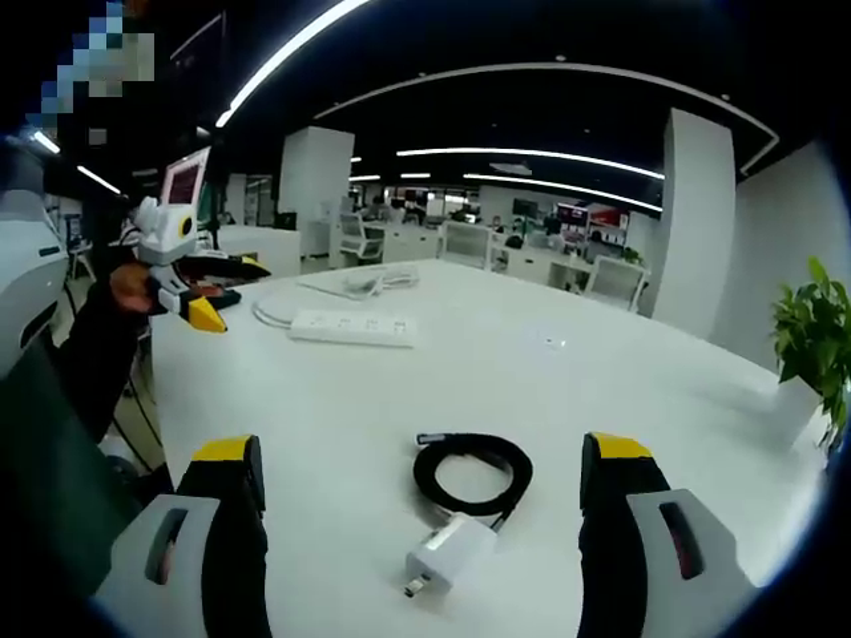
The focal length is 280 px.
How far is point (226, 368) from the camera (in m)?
0.314
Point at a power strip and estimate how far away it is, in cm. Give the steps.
Pixel: (351, 327)
Edge pixels: (290, 324), (416, 331)
Apparent size = √((416 - 290)² + (331 - 324)²) = 126 px
True size ≈ 21.6 cm
Depth = focal length × true size / apparent size = 280 × 21.6 / 126 = 48.0 cm
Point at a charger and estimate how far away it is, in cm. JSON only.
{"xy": [450, 554], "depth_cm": 11.9}
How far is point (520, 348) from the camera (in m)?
0.498
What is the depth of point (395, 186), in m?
5.374
